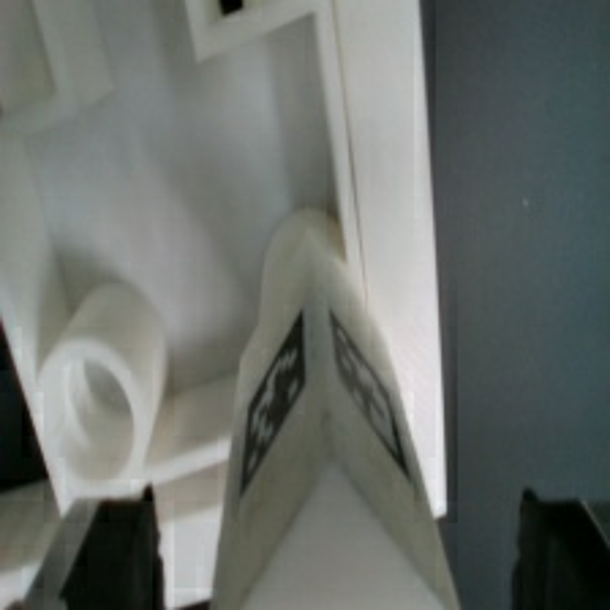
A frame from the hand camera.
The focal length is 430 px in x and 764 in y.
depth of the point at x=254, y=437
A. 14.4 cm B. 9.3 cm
B.
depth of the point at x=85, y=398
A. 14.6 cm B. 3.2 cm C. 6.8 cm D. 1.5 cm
A.
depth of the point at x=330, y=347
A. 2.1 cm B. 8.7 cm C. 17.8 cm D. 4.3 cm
B.
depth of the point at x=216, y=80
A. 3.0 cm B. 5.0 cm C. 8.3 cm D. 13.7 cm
D.
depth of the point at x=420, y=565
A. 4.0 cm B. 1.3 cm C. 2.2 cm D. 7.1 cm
D.
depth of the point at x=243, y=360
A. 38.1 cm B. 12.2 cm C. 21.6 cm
B.
